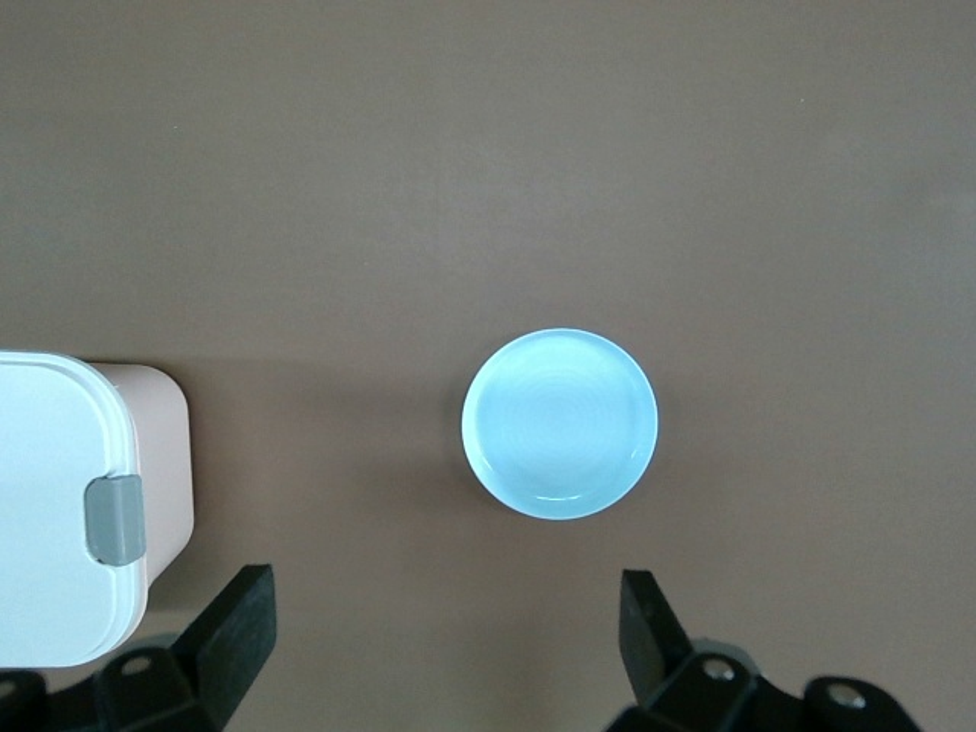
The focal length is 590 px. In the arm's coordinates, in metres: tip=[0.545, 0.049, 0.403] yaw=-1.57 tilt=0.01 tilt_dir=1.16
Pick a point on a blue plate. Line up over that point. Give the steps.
Blue plate: pixel (560, 407)
Spot straight below the gripper: (481, 385)
Gap right in the picture ≈ 0.075 m
Gap up in the picture ≈ -0.024 m
Picture right, in the arm's axes = (cos(yaw), sin(yaw)) = (cos(-1.57), sin(-1.57)) = (0.001, -1.000)
Picture up, in the arm's axes = (-sin(yaw), cos(yaw)) = (1.000, 0.001)
Move = gap right × picture right + gap up × picture up = 0.075 × (0.001, -1.000) + (-0.024) × (1.000, 0.001) = (-0.024, -0.075) m
Target = tip + move = (0.545, 0.049) + (-0.024, -0.075) = (0.521, -0.026) m
Length of the move = √((-0.024)² + (-0.075)²) = 0.079 m
Lined up before moving (within 0.02 m)? 0.079 ≥ 0.02, so no
